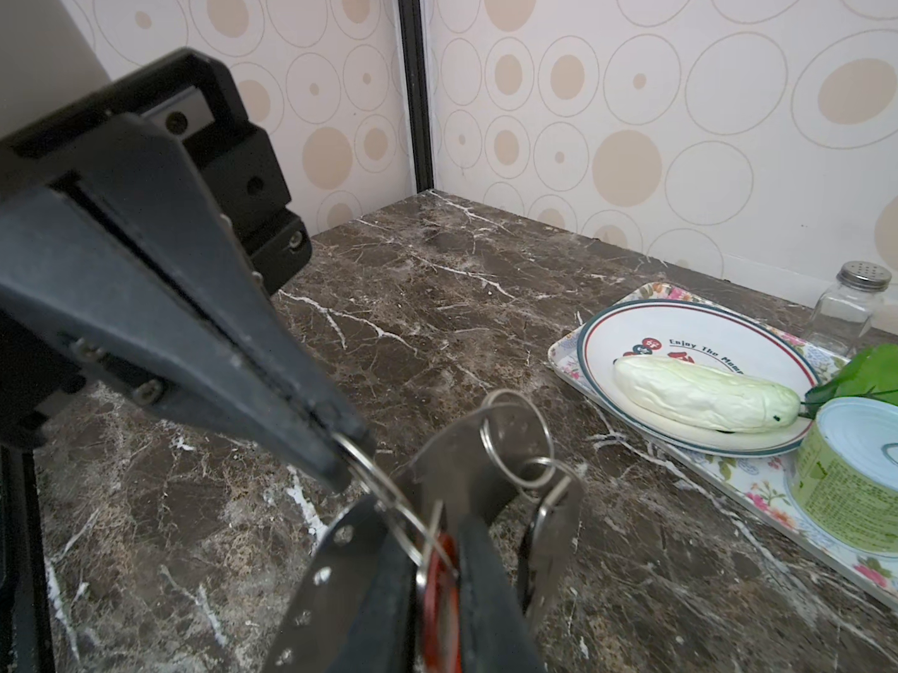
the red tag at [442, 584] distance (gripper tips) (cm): 1.8
